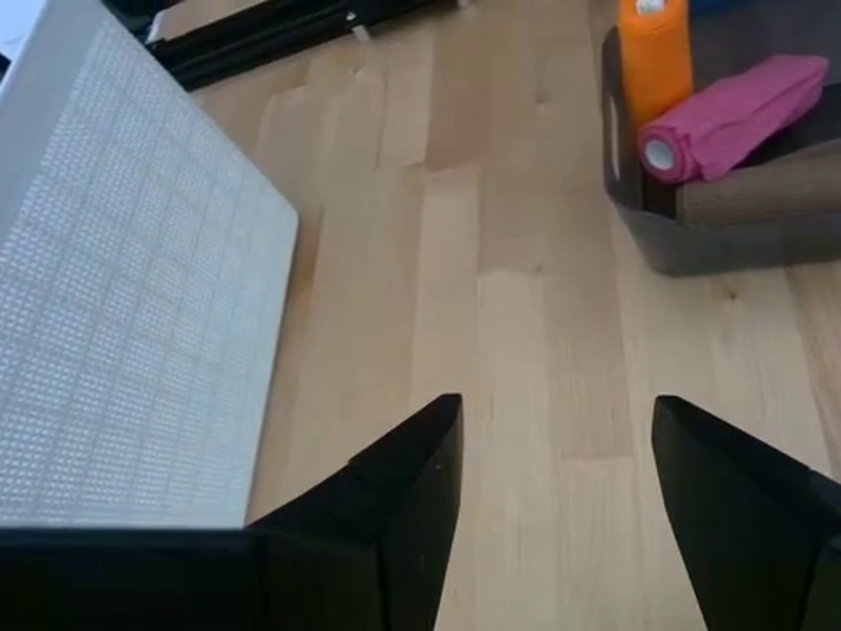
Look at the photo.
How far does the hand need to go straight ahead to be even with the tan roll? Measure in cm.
21.8 cm
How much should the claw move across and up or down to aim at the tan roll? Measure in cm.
Right 14.3 cm, then up 2.5 cm
